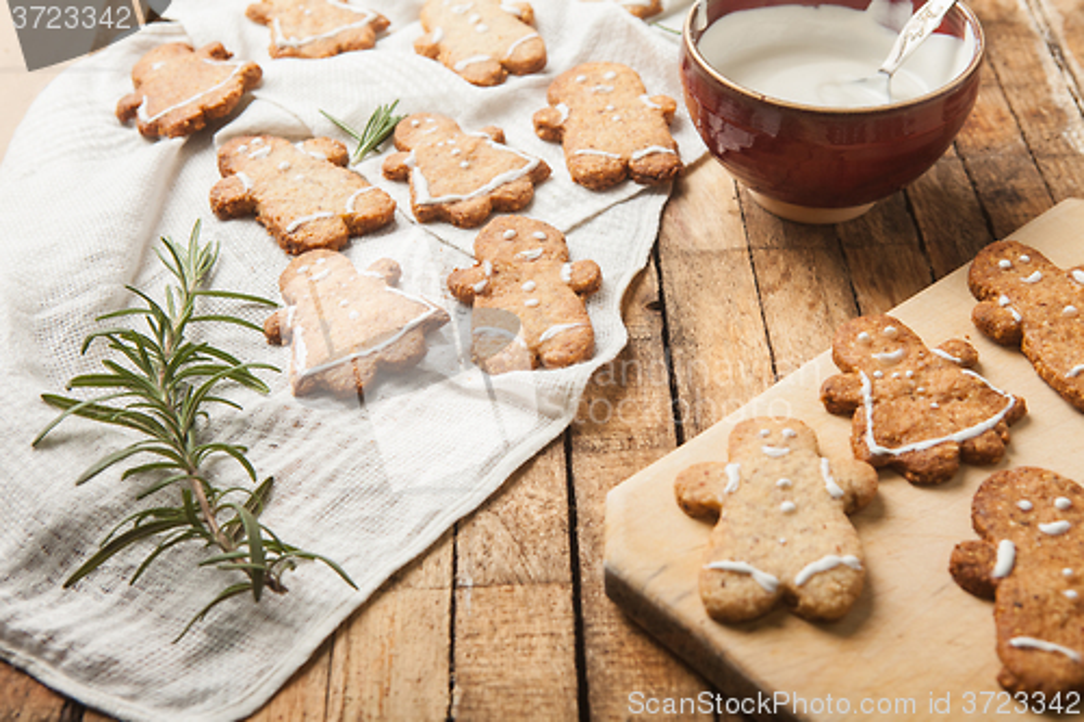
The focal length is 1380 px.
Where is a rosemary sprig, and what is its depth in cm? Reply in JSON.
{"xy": [176, 436], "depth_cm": 52.5}
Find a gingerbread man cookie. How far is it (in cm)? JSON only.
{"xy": [915, 402], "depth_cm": 52.4}
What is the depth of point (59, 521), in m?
0.516
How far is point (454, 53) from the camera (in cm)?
72.6
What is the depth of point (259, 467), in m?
0.540
